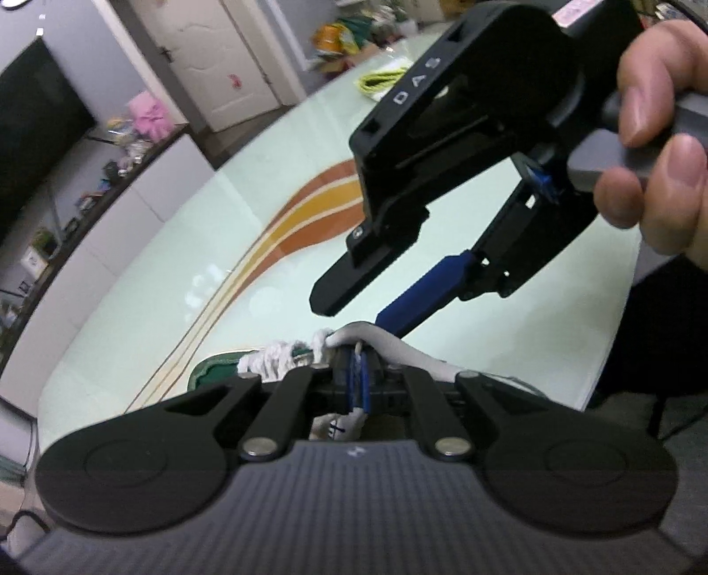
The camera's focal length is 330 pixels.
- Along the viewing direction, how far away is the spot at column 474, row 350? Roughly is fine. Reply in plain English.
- From the lens, the spot at column 474, row 350 is about 21 centimetres away.
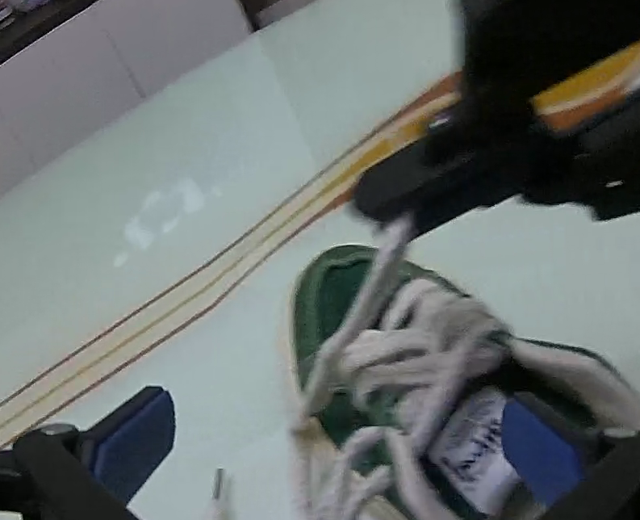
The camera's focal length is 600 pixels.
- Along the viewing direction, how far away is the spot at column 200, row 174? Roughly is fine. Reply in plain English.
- From the lens, the spot at column 200, row 174 is about 47 centimetres away.
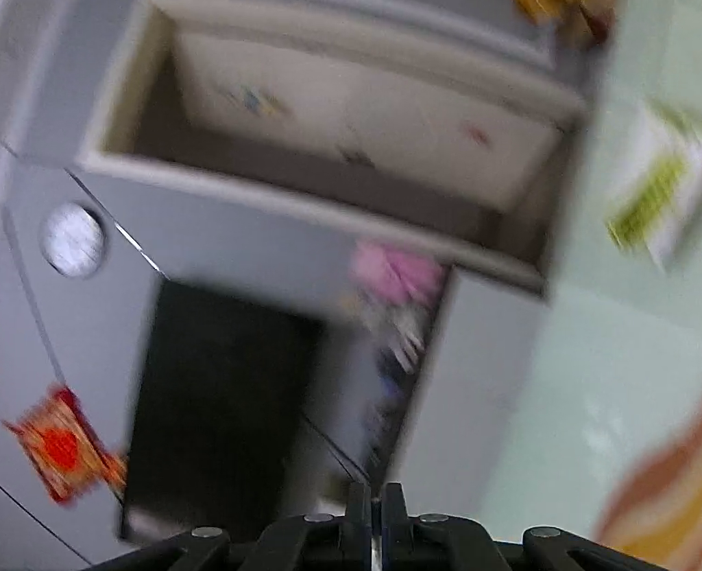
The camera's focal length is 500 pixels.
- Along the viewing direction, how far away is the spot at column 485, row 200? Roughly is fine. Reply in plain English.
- From the lens, the spot at column 485, row 200 is about 292 centimetres away.
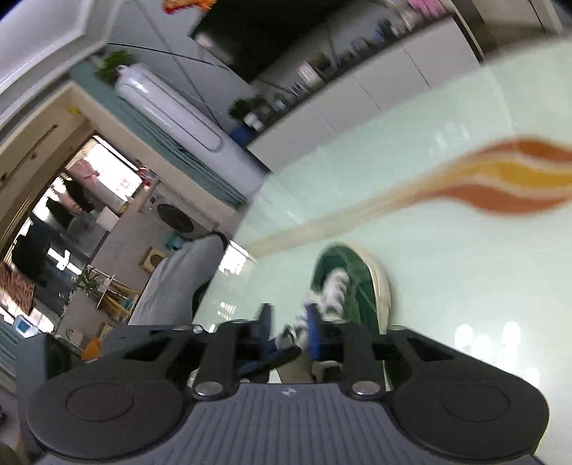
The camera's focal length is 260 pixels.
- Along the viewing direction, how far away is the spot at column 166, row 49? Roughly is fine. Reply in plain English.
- From the lens, the spot at column 166, row 49 is about 183 centimetres away.
